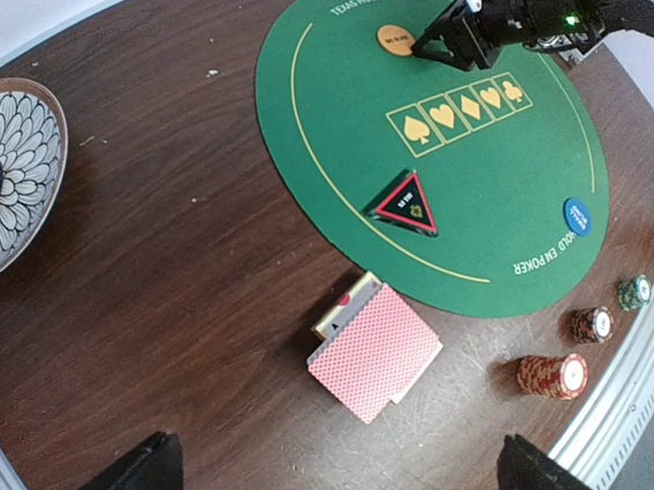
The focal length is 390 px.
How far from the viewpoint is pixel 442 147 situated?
0.386m

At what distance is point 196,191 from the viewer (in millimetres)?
319

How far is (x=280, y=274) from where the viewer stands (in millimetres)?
316

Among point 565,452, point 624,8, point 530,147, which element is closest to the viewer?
point 624,8

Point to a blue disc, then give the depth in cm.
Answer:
[579,214], 41.0 cm

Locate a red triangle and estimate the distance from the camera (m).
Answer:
[409,203], 0.346 m

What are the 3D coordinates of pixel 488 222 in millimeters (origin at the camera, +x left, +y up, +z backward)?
(-166, 24, -373)

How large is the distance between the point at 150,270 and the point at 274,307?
0.351ft

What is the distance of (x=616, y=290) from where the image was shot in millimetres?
400

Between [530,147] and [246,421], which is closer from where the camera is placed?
[246,421]

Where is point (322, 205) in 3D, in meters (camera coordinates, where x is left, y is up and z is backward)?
(0.004, 0.035, -0.339)

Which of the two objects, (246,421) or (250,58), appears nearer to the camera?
(246,421)

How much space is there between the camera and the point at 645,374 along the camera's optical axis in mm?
378

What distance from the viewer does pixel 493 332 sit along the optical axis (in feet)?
1.128

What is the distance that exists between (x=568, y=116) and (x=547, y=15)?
24.6 cm

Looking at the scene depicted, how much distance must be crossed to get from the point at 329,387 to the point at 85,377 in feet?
0.645

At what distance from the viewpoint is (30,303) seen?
261mm

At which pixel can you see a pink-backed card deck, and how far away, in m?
(375, 350), 0.280 m

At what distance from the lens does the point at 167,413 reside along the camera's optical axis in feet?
0.871

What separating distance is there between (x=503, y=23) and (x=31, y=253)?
48.1 cm
